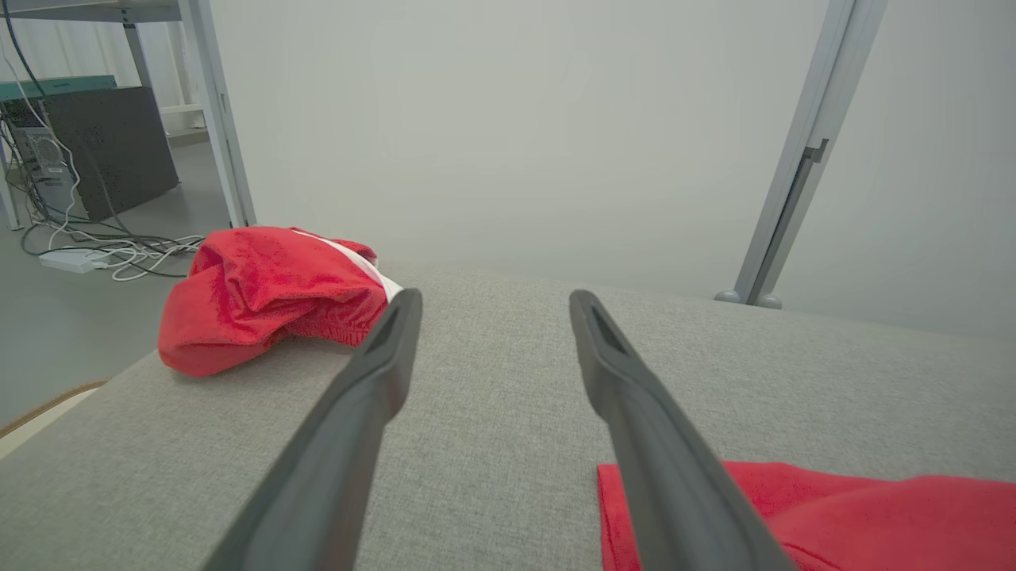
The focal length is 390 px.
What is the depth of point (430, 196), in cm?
71.8
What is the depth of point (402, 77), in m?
0.632
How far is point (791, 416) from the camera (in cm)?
24.7
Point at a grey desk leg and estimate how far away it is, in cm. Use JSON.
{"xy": [128, 26], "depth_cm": 140.2}
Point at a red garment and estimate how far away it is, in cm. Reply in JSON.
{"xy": [273, 286], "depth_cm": 24.8}
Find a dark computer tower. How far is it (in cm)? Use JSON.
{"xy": [104, 120], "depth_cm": 130.0}
